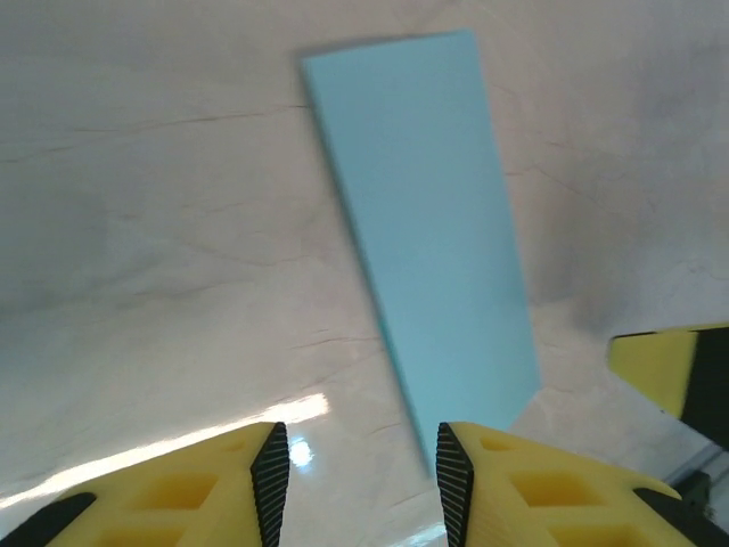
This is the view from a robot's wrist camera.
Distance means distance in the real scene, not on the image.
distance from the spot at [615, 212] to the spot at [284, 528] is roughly 26.5 centimeters
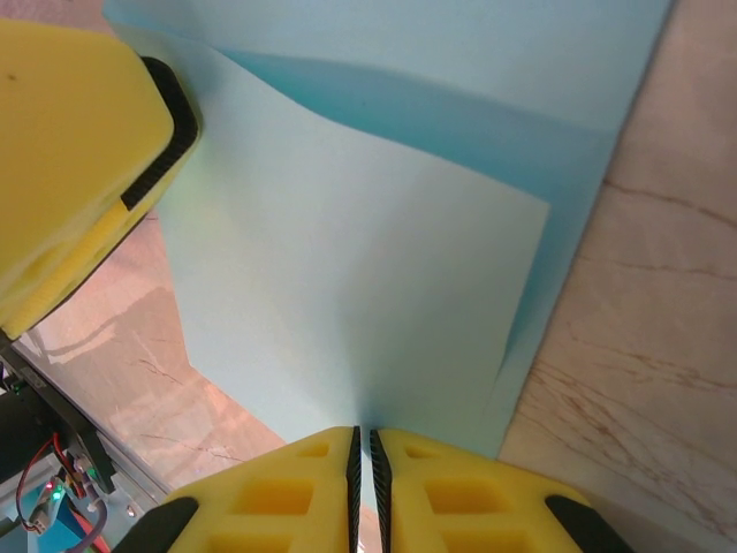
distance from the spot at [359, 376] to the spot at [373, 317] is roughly 1.6 centimeters
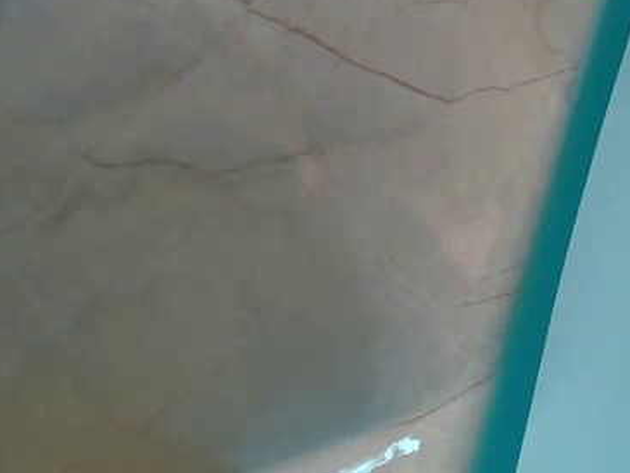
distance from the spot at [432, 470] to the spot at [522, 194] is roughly 4.8 centimeters
